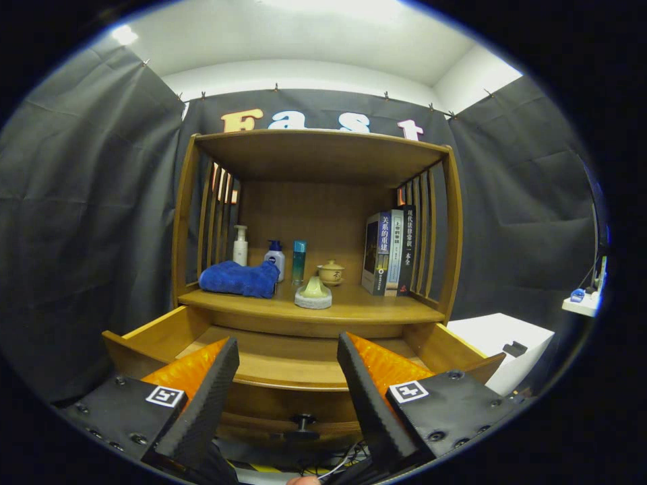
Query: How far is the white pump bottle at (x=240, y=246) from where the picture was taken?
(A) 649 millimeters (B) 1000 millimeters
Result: A
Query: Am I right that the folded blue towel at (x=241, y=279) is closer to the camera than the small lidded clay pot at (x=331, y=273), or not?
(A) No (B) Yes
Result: B
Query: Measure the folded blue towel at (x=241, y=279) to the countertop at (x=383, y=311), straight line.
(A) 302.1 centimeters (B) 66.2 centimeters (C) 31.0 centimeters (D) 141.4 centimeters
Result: C
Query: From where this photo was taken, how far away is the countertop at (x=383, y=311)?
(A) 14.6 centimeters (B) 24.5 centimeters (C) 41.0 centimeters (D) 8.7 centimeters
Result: C
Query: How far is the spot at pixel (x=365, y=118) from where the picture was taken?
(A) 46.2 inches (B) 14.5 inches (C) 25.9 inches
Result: A
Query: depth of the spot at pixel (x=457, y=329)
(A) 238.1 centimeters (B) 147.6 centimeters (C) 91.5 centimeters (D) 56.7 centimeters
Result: D
